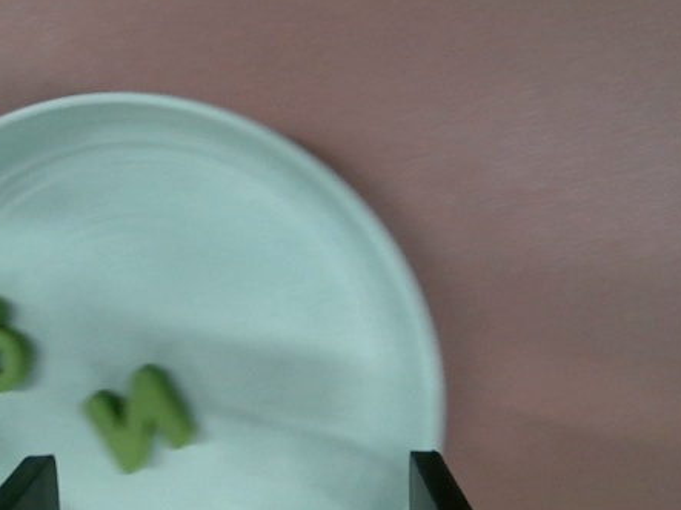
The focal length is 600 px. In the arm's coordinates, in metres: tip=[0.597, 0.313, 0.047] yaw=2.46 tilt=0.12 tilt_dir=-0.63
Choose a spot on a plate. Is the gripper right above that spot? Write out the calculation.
Plate: at (145, 231)
Going straight down, the gripper lands at: (257, 400)
Error right in the image ≈ -0.037 m
Error up in the image ≈ 0.060 m
Image right, in the arm's axes = (cos(yaw), sin(yaw)) = (cos(2.46), sin(2.46)) = (-0.777, 0.630)
Image up, in the arm's axes = (-sin(yaw), cos(yaw)) = (-0.630, -0.777)
Move = error right × image right + error up × image up = -0.037 × (-0.777, 0.630) + 0.060 × (-0.630, -0.777) = (-0.009, -0.070) m
Goal = tip + move = (0.597, 0.313) + (-0.009, -0.070) = (0.588, 0.243) m
Length of the move = √((-0.009)² + (-0.070)²) = 0.071 m
Lined up (within 0.02 m)? 0.071 ≥ 0.02, so no
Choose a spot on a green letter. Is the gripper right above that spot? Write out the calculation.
Green letter: at (128, 423)
Going straight down, the gripper lands at: (257, 400)
Error right in the image ≈ -0.044 m
Error up in the image ≈ -0.006 m
Image right, in the arm's axes = (cos(yaw), sin(yaw)) = (cos(2.46), sin(2.46)) = (-0.777, 0.630)
Image up, in the arm's axes = (-sin(yaw), cos(yaw)) = (-0.630, -0.777)
Move = error right × image right + error up × image up = -0.044 × (-0.777, 0.630) + (-0.006) × (-0.630, -0.777) = (0.038, -0.023) m
Goal = tip + move = (0.597, 0.313) + (0.038, -0.023) = (0.635, 0.290) m
Length of the move = √(0.038² + (-0.023)²) = 0.044 m
Lined up (within 0.02 m)? 0.044 ≥ 0.02, so no
